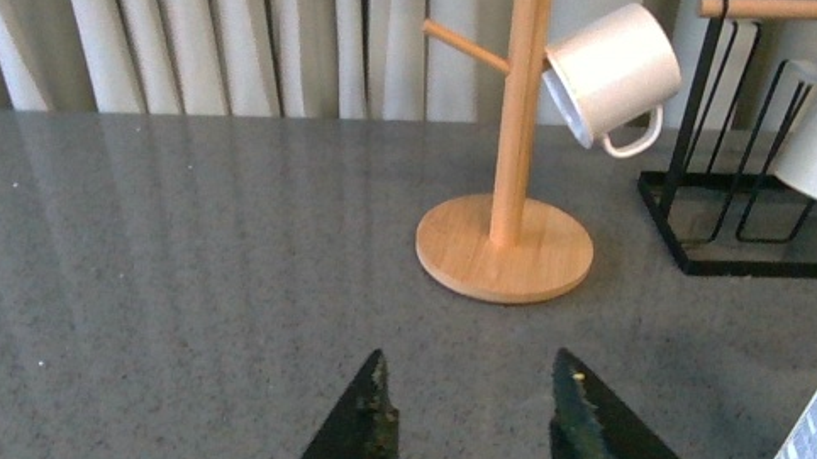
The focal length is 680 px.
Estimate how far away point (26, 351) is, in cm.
39.7
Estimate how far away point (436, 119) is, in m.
0.703
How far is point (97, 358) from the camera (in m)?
0.394
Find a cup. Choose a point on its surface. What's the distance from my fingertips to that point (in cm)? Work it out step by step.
Where the fingertips would meet: at (457, 359), depth ≈ 10.2 cm
Cup: at (614, 71), depth ≈ 40.2 cm
Ahead = object depth - fingertip depth = 40.2 - 10.2 = 30.0 cm
Right of the fingertips ≈ 12.0 cm
Down from the fingertips ≈ -10.8 cm
Total distance = √(ahead² + right² + down²) = √(30.0² + 12.0² + (-10.8)²) = 34.1 cm
